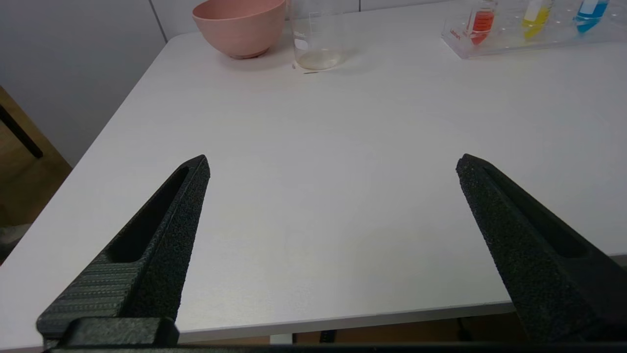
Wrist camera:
The surface at (579, 213) is how far from the surface at (255, 23)? No need to be exact. Answer in a sentence. Going straight from the surface at (255, 23) to the surface at (579, 213) covers 43 centimeters.
Does the surface at (609, 320) appear deeper in the image than the surface at (420, 18)? no
Could you work out the distance between the surface at (350, 115) and the surface at (161, 99)? No need to be exact. Answer in a sentence. The vector from the surface at (350, 115) to the surface at (161, 99) has a length of 27 centimeters.
What's the depth to the surface at (611, 301)? No need to be exact. Answer in a sentence. The scene depth at the surface at (611, 301) is 6 centimeters.
